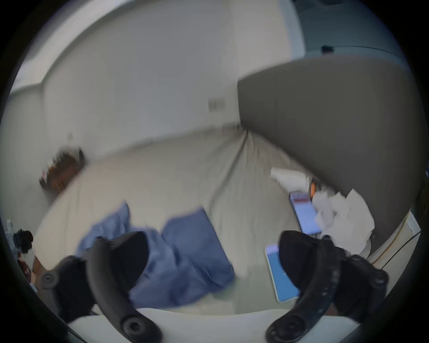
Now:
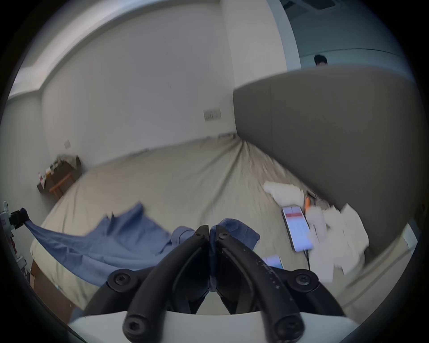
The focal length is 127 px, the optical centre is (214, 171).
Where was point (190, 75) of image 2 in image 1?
[193, 67]
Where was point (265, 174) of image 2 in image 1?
[270, 162]
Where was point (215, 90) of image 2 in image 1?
[218, 81]
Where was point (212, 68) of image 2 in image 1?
[215, 59]
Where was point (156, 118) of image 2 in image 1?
[159, 110]
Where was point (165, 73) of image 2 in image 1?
[167, 65]
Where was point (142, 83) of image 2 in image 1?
[144, 75]
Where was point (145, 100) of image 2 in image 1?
[148, 92]
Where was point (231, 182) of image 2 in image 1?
[237, 169]
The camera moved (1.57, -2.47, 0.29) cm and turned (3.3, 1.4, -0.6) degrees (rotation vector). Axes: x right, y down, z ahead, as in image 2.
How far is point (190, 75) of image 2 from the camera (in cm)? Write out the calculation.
Same point in image 1: (193, 67)
Lens distortion: too large to triangulate
Estimated depth ≈ 103.1 cm
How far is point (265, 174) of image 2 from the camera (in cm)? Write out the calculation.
Same point in image 1: (270, 162)
Lens distortion: small
With the camera's turn undone = (270, 162) rotated by (-3.3, -1.4, 0.6) degrees = (266, 170)
Parallax in y = 170 - 174 = -4 px, too small to triangulate
Estimated depth ≈ 57.5 cm
